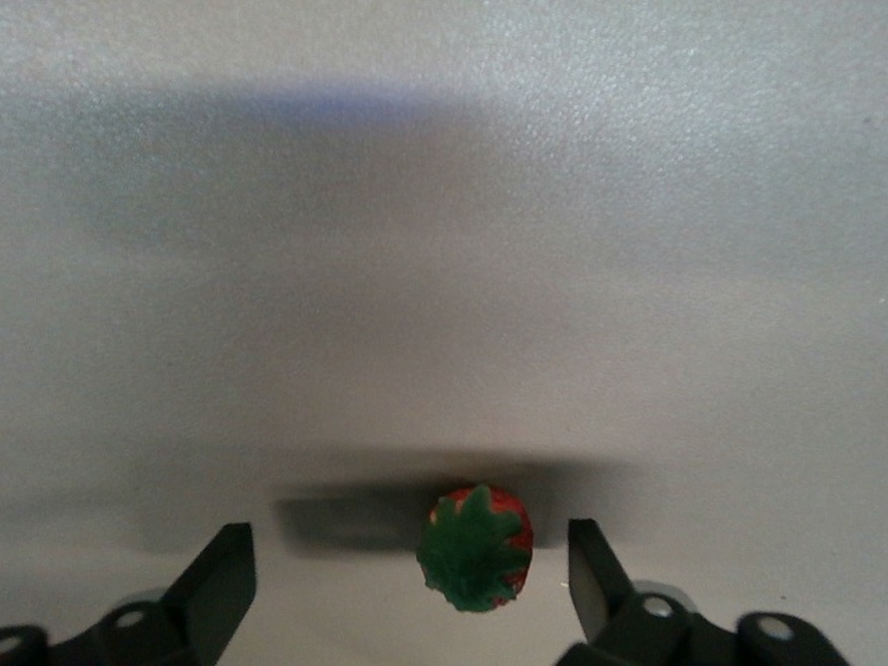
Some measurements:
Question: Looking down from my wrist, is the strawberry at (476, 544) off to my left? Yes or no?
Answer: No

